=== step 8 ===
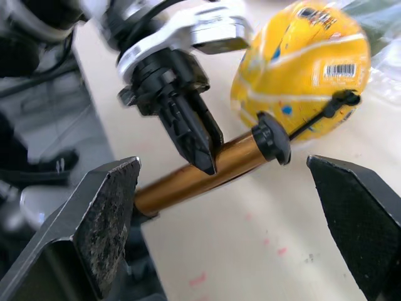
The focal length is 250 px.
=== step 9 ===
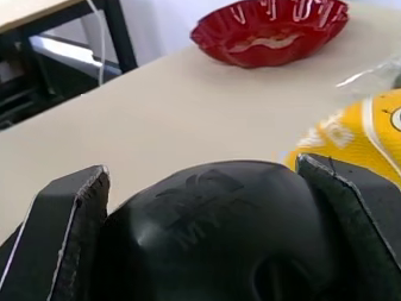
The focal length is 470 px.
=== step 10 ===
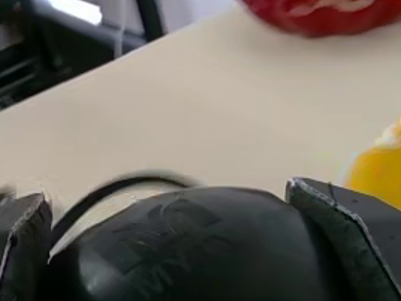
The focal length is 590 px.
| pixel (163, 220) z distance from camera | 8.2 centimetres |
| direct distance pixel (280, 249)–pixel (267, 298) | 0.8 centimetres |
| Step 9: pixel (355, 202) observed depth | 7.6 centimetres |
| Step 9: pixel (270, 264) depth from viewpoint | 7.1 centimetres |
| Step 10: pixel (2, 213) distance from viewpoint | 8.2 centimetres |
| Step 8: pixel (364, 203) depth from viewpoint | 6.9 centimetres |
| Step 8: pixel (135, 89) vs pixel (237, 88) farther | Pixel (237, 88) |
